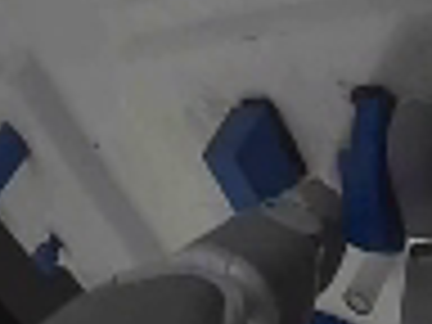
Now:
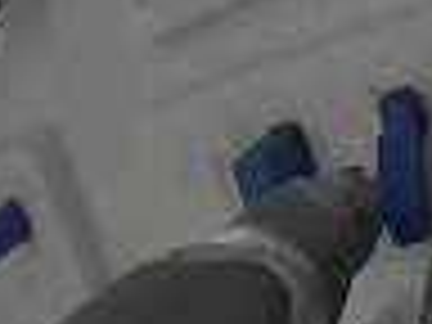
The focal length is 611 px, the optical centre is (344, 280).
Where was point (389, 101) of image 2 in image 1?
[360, 95]
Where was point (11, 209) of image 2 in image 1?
[7, 134]
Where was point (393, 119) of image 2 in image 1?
[364, 128]
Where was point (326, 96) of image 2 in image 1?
[296, 76]
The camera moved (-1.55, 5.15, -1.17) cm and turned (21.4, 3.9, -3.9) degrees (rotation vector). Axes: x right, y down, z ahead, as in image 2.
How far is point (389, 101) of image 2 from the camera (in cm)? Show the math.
Match in image 1: (360, 95)
Lens distortion: too large to triangulate
Depth ≈ 14.2 cm
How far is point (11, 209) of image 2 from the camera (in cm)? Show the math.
Match in image 1: (7, 134)
Lens distortion: too large to triangulate
Depth ≈ 23.4 cm
